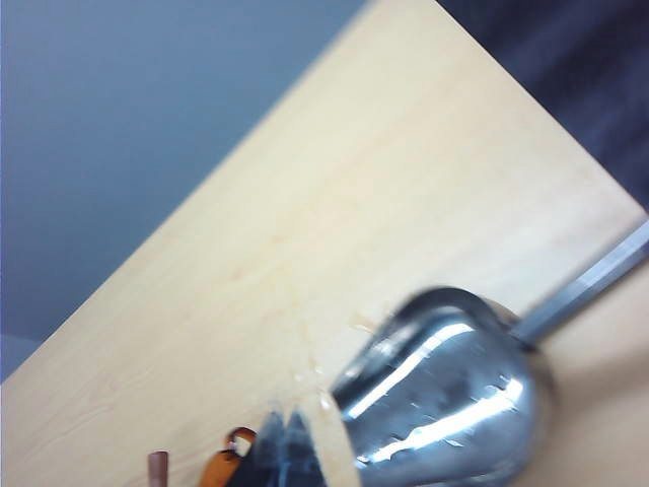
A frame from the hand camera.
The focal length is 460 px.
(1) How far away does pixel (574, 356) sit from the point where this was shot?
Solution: 11.1 inches
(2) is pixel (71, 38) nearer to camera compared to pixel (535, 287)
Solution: nope
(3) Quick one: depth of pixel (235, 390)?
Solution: 18.3 inches
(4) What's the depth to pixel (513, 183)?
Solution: 13.7 inches
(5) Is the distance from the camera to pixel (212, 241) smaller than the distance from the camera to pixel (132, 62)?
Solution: yep
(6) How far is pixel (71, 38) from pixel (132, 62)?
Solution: 5.6 inches
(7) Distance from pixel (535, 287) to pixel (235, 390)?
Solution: 12.0 inches
